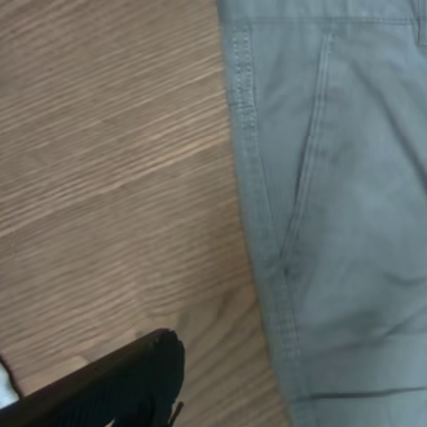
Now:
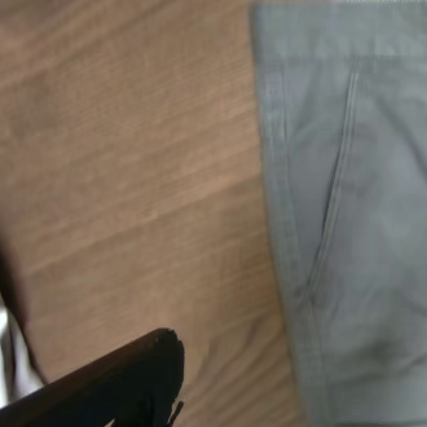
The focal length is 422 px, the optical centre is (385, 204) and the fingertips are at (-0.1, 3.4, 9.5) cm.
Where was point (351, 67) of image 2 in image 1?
[323, 28]
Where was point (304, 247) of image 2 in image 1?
[276, 216]
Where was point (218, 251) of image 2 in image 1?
[186, 221]
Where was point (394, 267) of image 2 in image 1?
[369, 236]
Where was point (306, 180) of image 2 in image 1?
[277, 146]
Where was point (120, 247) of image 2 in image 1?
[81, 218]
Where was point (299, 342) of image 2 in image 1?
[272, 313]
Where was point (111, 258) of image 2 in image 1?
[71, 229]
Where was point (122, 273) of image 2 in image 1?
[82, 245]
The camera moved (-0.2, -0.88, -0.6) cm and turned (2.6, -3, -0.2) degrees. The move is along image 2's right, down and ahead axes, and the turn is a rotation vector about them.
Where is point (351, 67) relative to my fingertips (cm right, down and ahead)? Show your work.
Match in image 1: (323, 28)
Lens distortion: small
Without the rotation = (323, 28) rotated by (-2.6, 3, 0.2) degrees = (347, 51)
Shift in y = 51 − 67 = -16 px
Pixels from centre = 51 − 204 = -153 px
Depth = (focal length × move down − pixels from centre × move ahead) ÷ shift = (422 × (-0.88) − (-153) × (-0.6)) ÷ (-16) = (-371.36 − 91.8) ÷ (-16) = -463.16 ÷ (-16) = 28.9 cm
Right of the camera = (x − centre x) × depth ÷ focal length = (351 − 385) × 28.9 ÷ 422 = -2.3 cm
Down from the camera = (y − centre y) × depth ÷ focal length = (67 − 204) × 28.9 ÷ 422 = -9.4 cm
From the fingertips = (right, down, depth) − fingertips = (-2.3, -9.4, 28.9) − (-0.1, 3.4, 9.5) = (-2.2, -12.8, 19.4) cm
Between the fingers? no
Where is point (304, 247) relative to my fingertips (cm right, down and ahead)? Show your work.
Match in image 1: (276, 216)
Lens distortion: small
Without the rotation = (276, 216) rotated by (-2.6, 3, 0.2) degrees = (299, 235)
Shift in y = 235 − 247 = -12 px
Pixels from centre = 235 − 204 = 31 px
Depth = (focal length × move down − pixels from centre × move ahead) ÷ shift = (422 × (-0.88) − 31 × (-0.6)) ÷ (-12) = (-371.36 − (-18.6)) ÷ (-12) = -352.76 ÷ (-12) = 29.4 cm
Right of the camera = (x − centre x) × depth ÷ focal length = (304 − 385) × 29.4 ÷ 422 = -5.6 cm
Down from the camera = (y − centre y) × depth ÷ focal length = (247 − 204) × 29.4 ÷ 422 = 3.0 cm
From the fingertips = (right, down, depth) − fingertips = (-5.6, 3.0, 29.4) − (-0.1, 3.4, 9.5) = (-5.5, -0.4, 19.9) cm
Between the fingers? no
